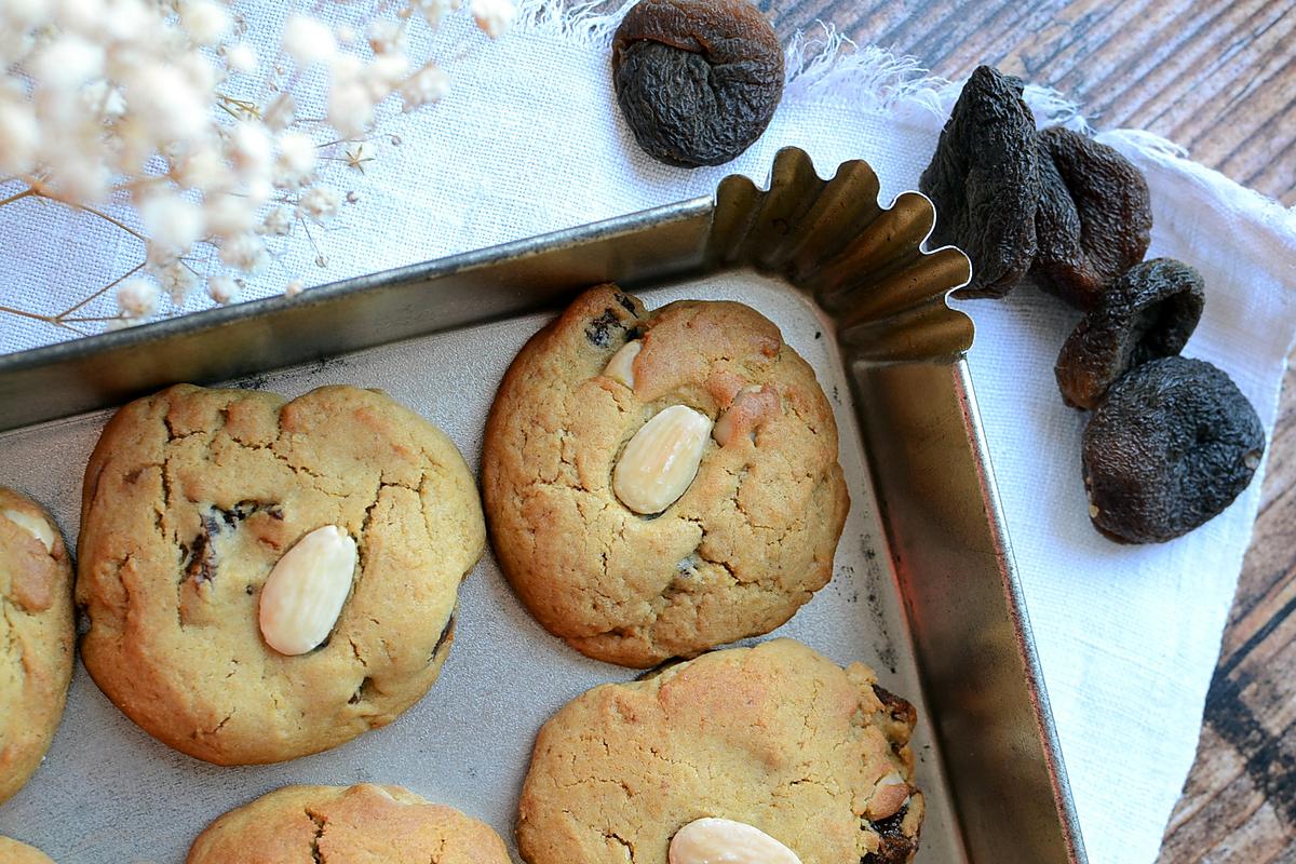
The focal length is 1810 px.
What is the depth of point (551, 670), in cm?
32.7
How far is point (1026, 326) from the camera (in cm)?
34.6
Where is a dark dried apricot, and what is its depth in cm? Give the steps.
Position in the image: (987, 183)
Edge pixels: (985, 66), (987, 294)
Size in pixels = √((987 - 985)² + (294 - 66)²) = 228 px
Physical size ≈ 4.0 cm
Depth = focal length × physical size / size in pixels = 1810 × 4.0 / 228 = 31.8 cm
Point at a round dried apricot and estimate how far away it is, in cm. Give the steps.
Position in the image: (1168, 449)
Edge pixels: (1099, 530), (1230, 378)
Size in pixels = √((1230 - 1099)² + (530 - 378)²) = 201 px
Physical size ≈ 3.7 cm
Depth = focal length × physical size / size in pixels = 1810 × 3.7 / 201 = 33.3 cm
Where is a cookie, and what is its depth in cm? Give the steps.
Position in the image: (225, 548)
Edge pixels: (84, 637), (473, 489)
Size in pixels = √((473 - 84)² + (637 - 489)²) = 416 px
Physical size ≈ 7.0 cm
Depth = focal length × physical size / size in pixels = 1810 × 7.0 / 416 = 30.5 cm
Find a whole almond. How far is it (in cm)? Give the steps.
Position in the image: (307, 591)
Edge pixels: (277, 650), (339, 527)
Size in pixels = √((339 - 277)² + (650 - 527)²) = 138 px
Physical size ≈ 2.3 cm
Depth = focal length × physical size / size in pixels = 1810 × 2.3 / 138 = 30.2 cm
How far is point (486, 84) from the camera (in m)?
0.335
